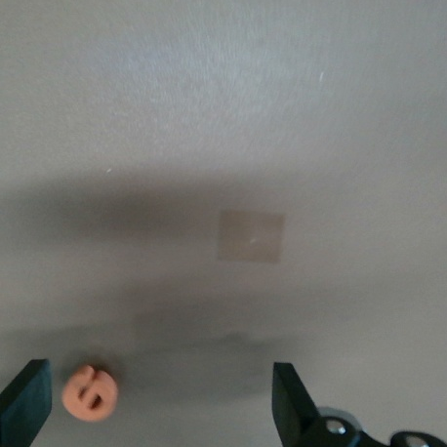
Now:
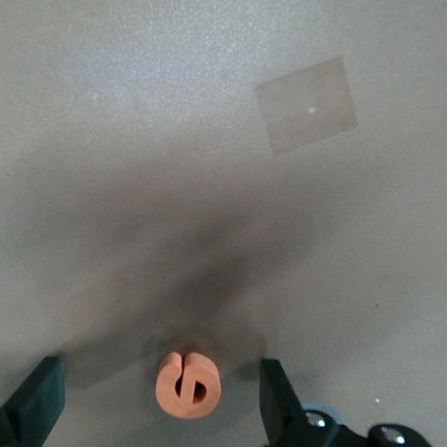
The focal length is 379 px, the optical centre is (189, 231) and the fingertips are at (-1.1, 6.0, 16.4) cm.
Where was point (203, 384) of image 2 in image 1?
[102, 398]
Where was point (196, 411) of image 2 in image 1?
[93, 416]
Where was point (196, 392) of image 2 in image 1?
[96, 403]
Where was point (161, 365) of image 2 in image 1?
[76, 372]
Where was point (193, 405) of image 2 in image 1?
[91, 412]
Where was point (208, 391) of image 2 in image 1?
[104, 405]
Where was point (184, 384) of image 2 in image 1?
[88, 393]
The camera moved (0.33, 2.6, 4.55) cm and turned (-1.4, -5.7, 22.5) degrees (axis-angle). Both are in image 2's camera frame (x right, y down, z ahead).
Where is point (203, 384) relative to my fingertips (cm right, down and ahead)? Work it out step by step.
Match in image 1: (102, 398)
Lens distortion: small, but the parallax is too slight for a reliable depth
Estimated depth ≈ 14.4 cm
Right of the camera = (x − centre x) × depth / focal length = (203 − 189) × 14.4 / 379 = 0.5 cm
Down from the camera = (y − centre y) × depth / focal length = (384 − 231) × 14.4 / 379 = 5.8 cm
Offset = (right, down, depth) − fingertips = (0.5, 5.8, 14.4) − (-1.1, 6.0, 16.4) = (1.6, -0.2, -2.0) cm
If I closed now, would that point be between the fingertips? yes
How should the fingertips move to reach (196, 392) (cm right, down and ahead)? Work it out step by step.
Match in image 1: (96, 403)
Lens distortion: small, but the parallax is too slight for a reliable depth
Estimated depth ≈ 14.9 cm
Right of the camera = (x − centre x) × depth / focal length = (196 − 189) × 14.9 / 379 = 0.3 cm
Down from the camera = (y − centre y) × depth / focal length = (392 − 231) × 14.9 / 379 = 6.3 cm
Offset = (right, down, depth) − fingertips = (0.3, 6.3, 14.9) − (-1.1, 6.0, 16.4) = (1.4, 0.3, -1.5) cm
If I closed now, would that point be between the fingertips? yes
